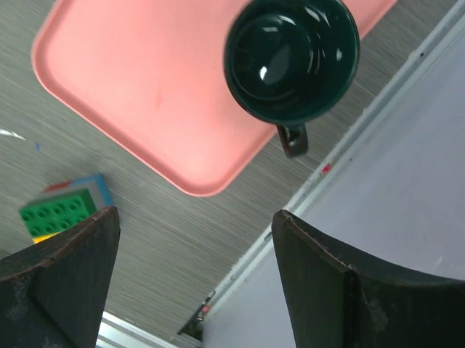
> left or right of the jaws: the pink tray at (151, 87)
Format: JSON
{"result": "left"}
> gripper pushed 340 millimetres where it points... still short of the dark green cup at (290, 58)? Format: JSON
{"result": false}
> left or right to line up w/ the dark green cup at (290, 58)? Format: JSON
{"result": "right"}
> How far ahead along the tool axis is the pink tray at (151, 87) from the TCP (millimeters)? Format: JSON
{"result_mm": 176}
